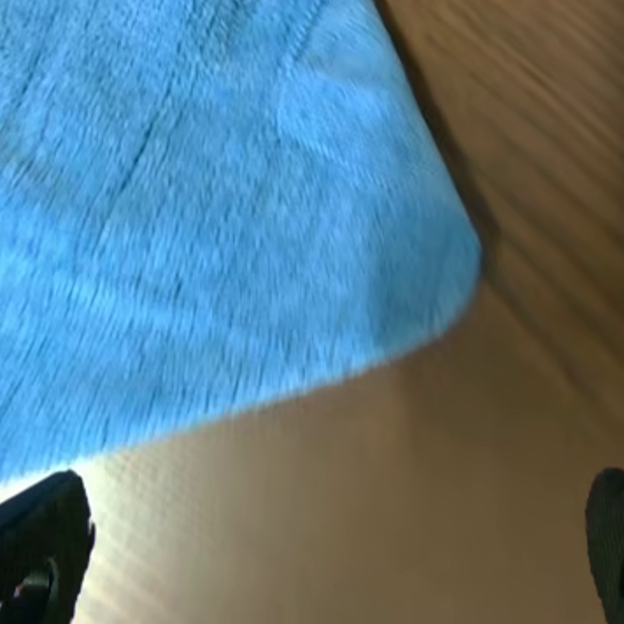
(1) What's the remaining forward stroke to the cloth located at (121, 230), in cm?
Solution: Roughly 13.1 cm.
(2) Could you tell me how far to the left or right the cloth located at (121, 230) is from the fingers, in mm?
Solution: About 78 mm left, I think.
